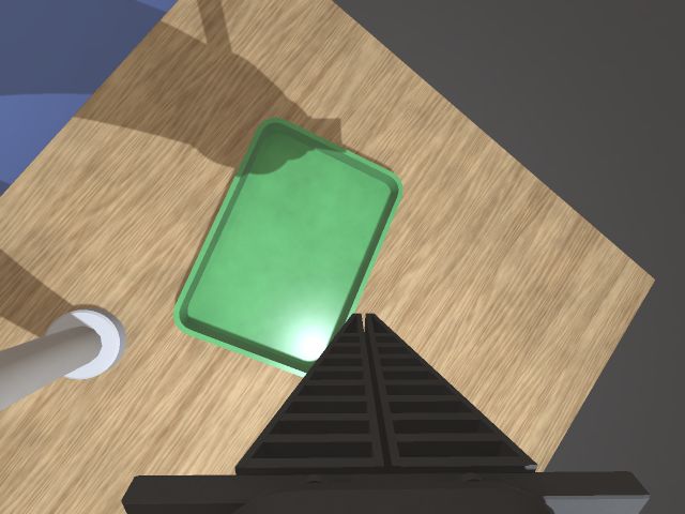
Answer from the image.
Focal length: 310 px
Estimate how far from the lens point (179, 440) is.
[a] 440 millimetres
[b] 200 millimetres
a
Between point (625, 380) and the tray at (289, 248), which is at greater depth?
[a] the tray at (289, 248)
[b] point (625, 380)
b
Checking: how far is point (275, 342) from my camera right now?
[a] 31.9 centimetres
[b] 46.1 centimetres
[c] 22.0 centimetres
b
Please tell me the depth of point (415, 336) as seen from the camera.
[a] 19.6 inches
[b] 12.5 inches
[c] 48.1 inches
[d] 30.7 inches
a
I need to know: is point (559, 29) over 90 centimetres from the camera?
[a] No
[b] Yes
b
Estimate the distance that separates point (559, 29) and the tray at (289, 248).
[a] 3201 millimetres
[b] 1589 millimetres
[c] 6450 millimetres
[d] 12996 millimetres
b
